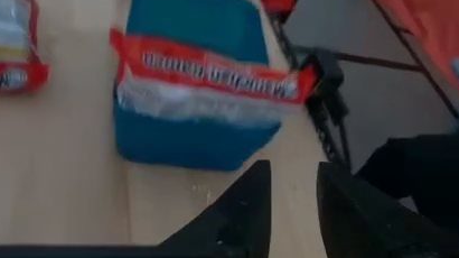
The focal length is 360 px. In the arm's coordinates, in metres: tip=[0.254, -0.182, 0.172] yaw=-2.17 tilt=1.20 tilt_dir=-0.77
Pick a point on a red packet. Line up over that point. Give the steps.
Red packet: pixel (206, 79)
Where the gripper would land: below the image
Gap right in the image ≈ -0.021 m
Gap up in the image ≈ 0.125 m
Image right, in the arm's axes = (cos(yaw), sin(yaw)) = (cos(-2.17), sin(-2.17)) = (-0.564, -0.826)
Image up, in the arm's axes = (-sin(yaw), cos(yaw)) = (0.826, -0.564)
Move = gap right × image right + gap up × image up = -0.021 × (-0.564, -0.826) + 0.125 × (0.826, -0.564) = (0.115, -0.053) m
Goal = tip + move = (0.254, -0.182) + (0.115, -0.053) = (0.369, -0.235) m
Distance to move = √(0.115² + (-0.053)²) = 0.127 m
Lined up before the move (within 0.02 m)? 0.127 ≥ 0.02, so no
